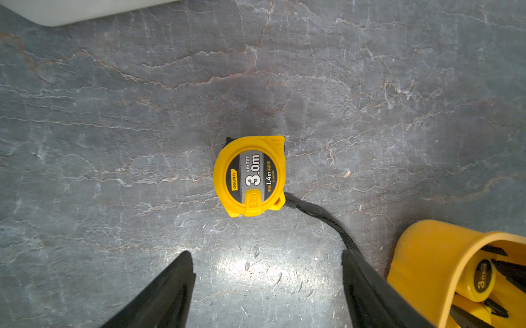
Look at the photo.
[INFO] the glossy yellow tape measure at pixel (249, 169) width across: 5.6cm
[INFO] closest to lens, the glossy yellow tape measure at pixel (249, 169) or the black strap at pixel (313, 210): The glossy yellow tape measure
